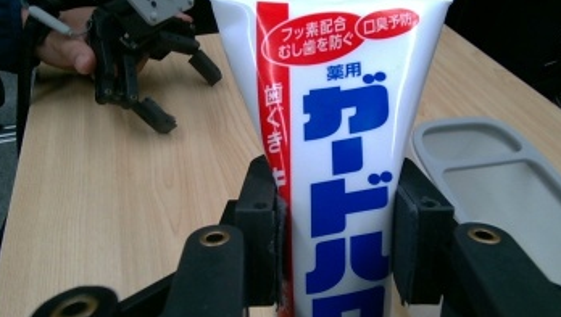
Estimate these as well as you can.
[INFO] the toothpaste tube at (339, 139) camera depth: 3.1 inches
[INFO] estimated 3D distance, the spot at (556, 181) to the toothpaste tube at (339, 139): 12.3 inches
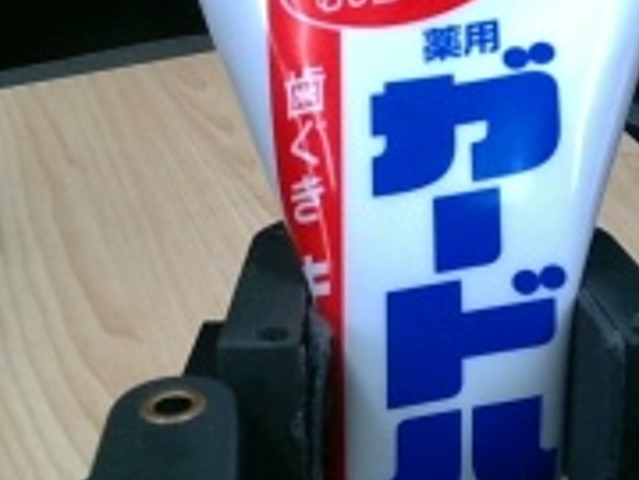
[INFO] the spot at (516, 286) camera depth: 3.2 inches
[INFO] estimated 3D distance, the spot at (221, 421) to the toothpaste tube at (449, 236): 1.2 inches
